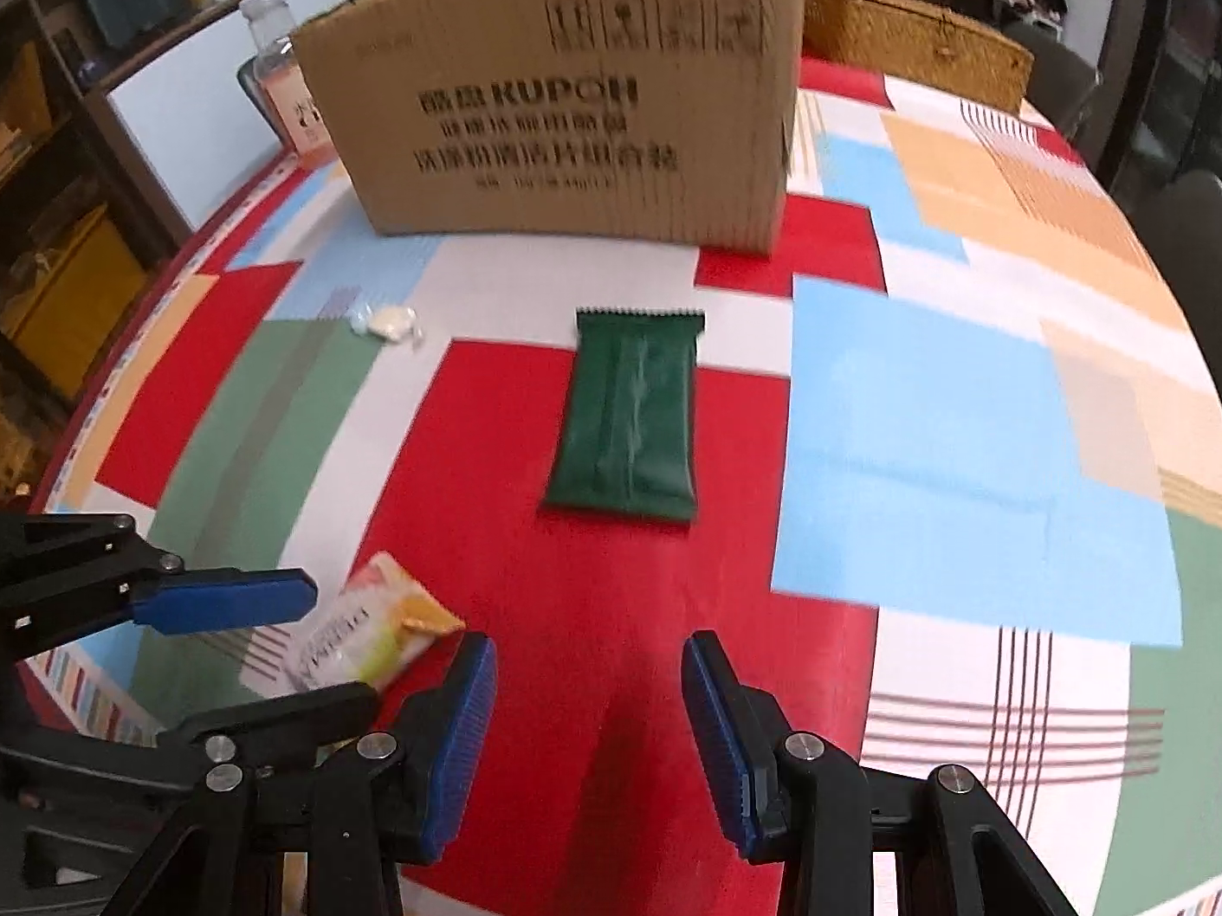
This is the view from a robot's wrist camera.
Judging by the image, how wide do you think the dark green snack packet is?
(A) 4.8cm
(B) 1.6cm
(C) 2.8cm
A
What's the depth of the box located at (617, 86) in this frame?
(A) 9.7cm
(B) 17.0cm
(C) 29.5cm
B
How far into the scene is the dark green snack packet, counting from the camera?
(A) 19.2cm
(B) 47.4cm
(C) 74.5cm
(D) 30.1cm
A
